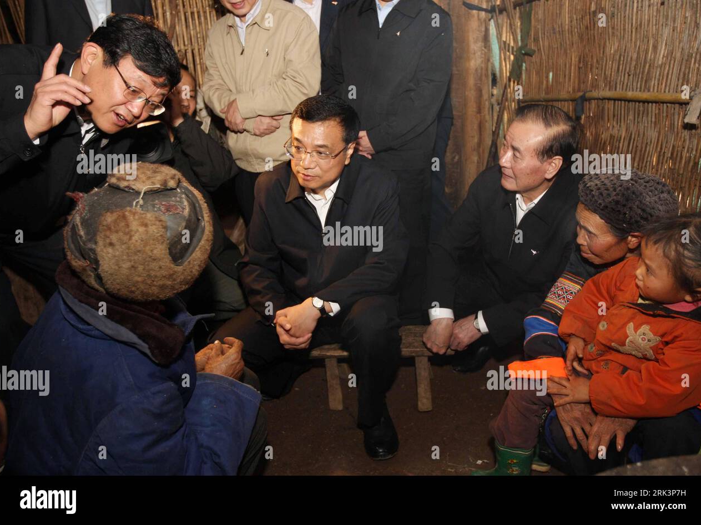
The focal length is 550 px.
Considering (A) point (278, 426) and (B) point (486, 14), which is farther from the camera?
(B) point (486, 14)

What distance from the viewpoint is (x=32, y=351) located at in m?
1.72

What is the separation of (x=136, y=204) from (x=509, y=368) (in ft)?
5.62

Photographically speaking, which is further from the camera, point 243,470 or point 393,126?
point 393,126

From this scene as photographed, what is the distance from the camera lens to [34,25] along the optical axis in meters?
3.25

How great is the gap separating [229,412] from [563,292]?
162cm

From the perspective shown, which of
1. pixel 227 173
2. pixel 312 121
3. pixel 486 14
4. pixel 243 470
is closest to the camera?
pixel 243 470

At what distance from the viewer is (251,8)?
3.49 m

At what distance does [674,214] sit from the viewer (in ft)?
7.81

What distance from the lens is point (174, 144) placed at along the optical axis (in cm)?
351

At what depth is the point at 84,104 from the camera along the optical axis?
2580 millimetres

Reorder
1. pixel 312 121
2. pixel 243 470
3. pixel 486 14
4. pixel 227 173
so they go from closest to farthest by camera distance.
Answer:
1. pixel 243 470
2. pixel 312 121
3. pixel 227 173
4. pixel 486 14

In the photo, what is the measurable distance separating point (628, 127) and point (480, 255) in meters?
1.16

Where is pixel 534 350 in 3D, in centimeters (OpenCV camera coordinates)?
(85, 41, 255)

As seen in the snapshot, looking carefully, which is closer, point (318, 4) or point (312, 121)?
point (312, 121)

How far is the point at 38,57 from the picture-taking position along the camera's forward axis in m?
2.65

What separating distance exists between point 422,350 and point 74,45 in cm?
275

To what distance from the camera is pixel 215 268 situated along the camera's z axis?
3703 millimetres

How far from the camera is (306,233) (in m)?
3.19

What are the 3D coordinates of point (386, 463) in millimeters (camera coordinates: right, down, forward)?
(190, 1060, 2919)

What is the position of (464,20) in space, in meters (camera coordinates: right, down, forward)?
(0.91, -1.92, 4.39)

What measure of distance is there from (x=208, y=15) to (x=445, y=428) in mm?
3473
